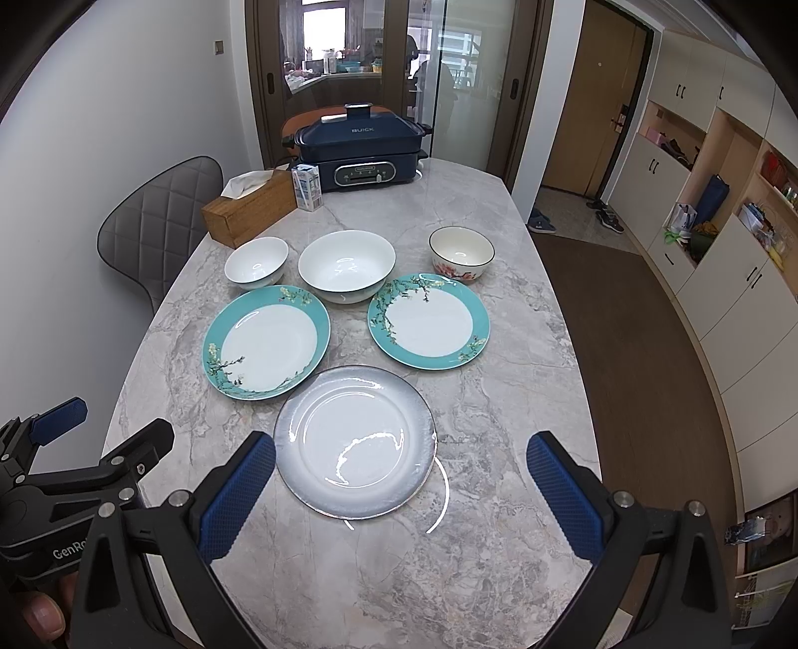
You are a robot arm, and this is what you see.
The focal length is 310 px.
The distance from the large white bowl seen at (347, 264) to the plain white bowl seen at (256, 264) is 7 in.
Side to side, the width of the teal flowered plate seen at (428, 321) is about 7 in.
In camera coordinates, the large white bowl seen at (347, 264) has a depth of 22 in.
